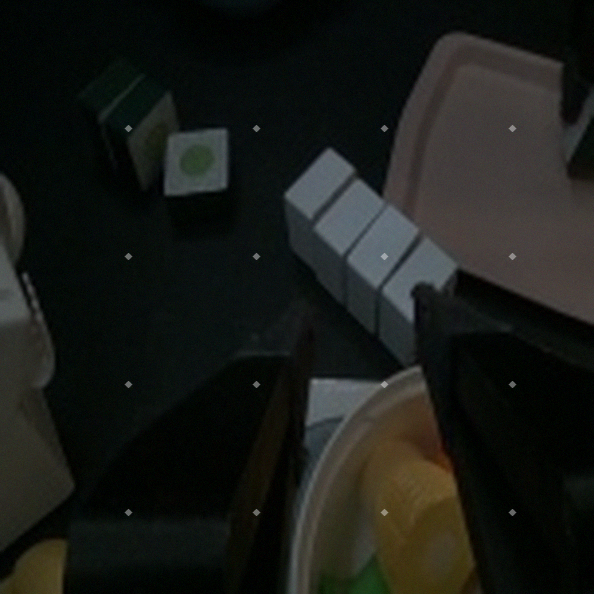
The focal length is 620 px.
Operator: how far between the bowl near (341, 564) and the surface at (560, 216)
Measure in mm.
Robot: about 224 millimetres
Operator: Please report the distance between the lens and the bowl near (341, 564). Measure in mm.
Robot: about 270 millimetres
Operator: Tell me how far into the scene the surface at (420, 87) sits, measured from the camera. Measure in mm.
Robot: about 419 millimetres
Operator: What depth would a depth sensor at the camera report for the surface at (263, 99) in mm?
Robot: about 441 millimetres
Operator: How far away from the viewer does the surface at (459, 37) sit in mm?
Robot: about 440 millimetres
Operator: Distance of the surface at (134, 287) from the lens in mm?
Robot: about 386 millimetres
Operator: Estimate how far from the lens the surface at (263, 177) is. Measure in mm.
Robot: about 413 millimetres
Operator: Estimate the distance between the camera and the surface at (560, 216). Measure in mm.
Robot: about 380 millimetres
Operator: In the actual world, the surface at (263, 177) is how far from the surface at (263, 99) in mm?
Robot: about 55 millimetres
